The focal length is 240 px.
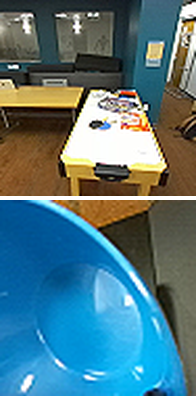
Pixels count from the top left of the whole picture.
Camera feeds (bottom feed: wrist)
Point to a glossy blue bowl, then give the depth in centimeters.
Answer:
(38,309), 18.1 centimeters

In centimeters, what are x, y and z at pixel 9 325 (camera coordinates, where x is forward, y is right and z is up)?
(17.7, -6.2, -2.0)

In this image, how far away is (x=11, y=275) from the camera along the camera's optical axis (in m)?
0.166

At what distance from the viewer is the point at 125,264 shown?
0.320 ft

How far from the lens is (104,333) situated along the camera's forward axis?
161mm

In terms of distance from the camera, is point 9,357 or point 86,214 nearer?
point 9,357

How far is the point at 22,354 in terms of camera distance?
18.0cm

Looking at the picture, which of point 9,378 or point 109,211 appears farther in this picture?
point 109,211

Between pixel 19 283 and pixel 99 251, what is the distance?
71 millimetres

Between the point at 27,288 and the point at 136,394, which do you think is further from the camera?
the point at 27,288

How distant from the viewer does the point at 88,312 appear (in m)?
0.165

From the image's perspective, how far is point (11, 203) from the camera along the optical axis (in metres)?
0.115

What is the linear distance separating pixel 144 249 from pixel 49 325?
1.213 feet

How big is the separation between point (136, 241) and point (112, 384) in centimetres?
40.5

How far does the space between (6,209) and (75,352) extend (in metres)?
0.104

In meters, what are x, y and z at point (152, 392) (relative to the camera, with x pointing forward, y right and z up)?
(0.108, 0.025, -0.043)

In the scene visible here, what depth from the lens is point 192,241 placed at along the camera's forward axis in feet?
1.394

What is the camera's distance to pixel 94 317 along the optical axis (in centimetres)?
16.4
